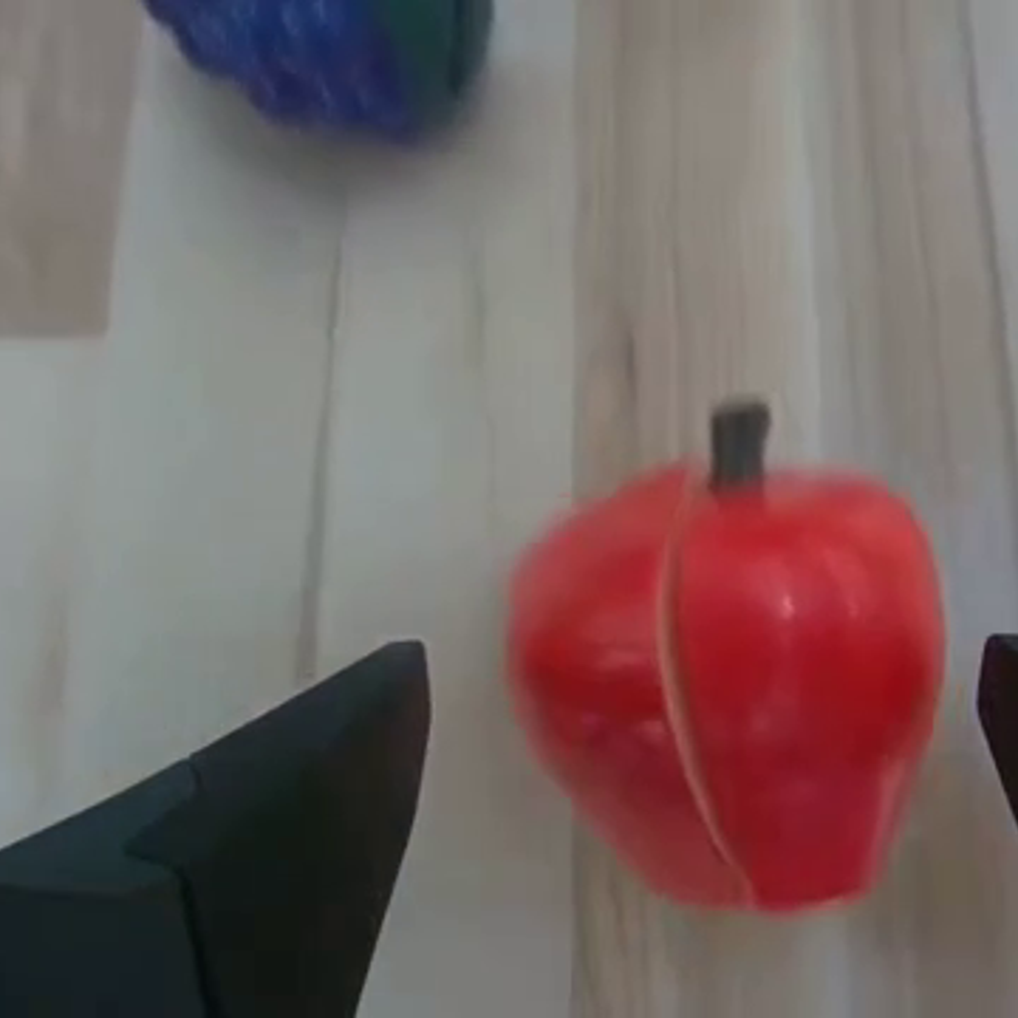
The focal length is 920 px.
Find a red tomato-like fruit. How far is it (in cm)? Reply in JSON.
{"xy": [725, 606], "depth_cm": 10.5}
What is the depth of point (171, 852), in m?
0.060
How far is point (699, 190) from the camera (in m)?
0.173
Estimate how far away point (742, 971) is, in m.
0.145
